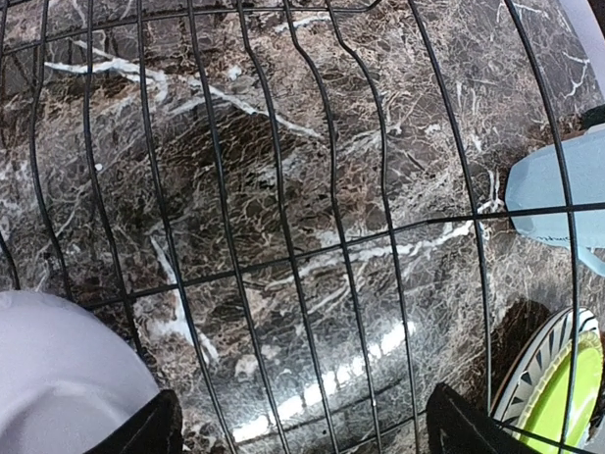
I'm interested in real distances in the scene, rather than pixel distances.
Prompt: distance the spot at (298, 199) and the spot at (377, 123)
Response: approx 7.2cm

Prompt: What is the true 3D distance from the spot at (497, 157) to the spot at (562, 90)?
Response: 19.3cm or so.

Prompt: From the camera, how far is the spot at (120, 53)?
Response: Roughly 15.0cm.

Prompt: distance the spot at (478, 146) and the spot at (359, 175)
Response: About 11.4cm.

